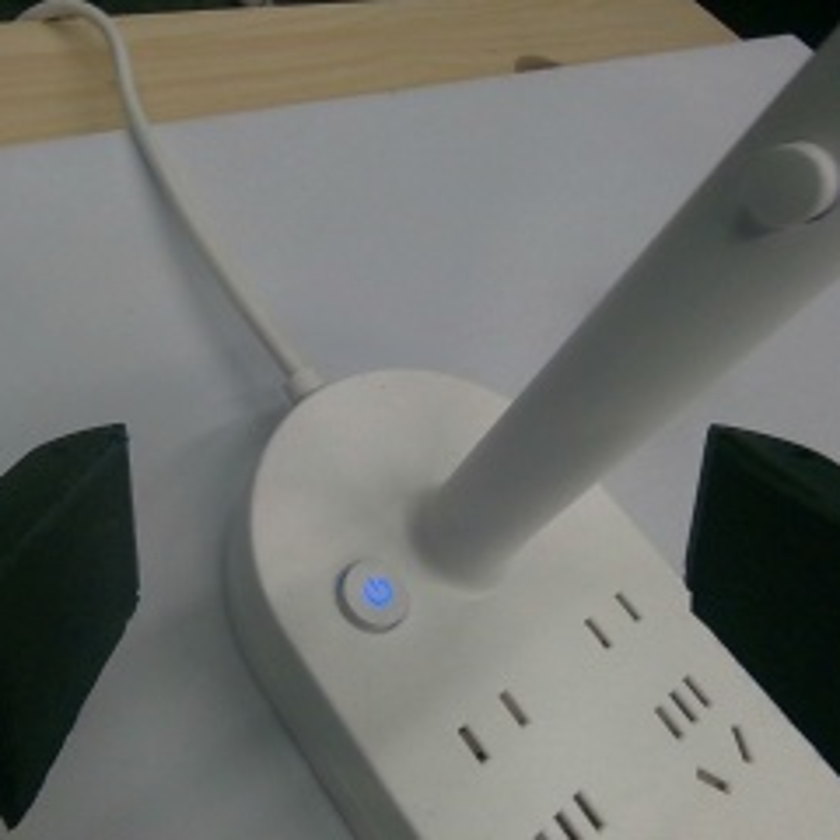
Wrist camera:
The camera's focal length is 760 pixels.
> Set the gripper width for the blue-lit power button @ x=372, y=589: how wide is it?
Side to side, the width of the blue-lit power button @ x=372, y=589 is about 1.5 cm.
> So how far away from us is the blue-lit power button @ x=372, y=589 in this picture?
The blue-lit power button @ x=372, y=589 is at a depth of 16.3 cm.
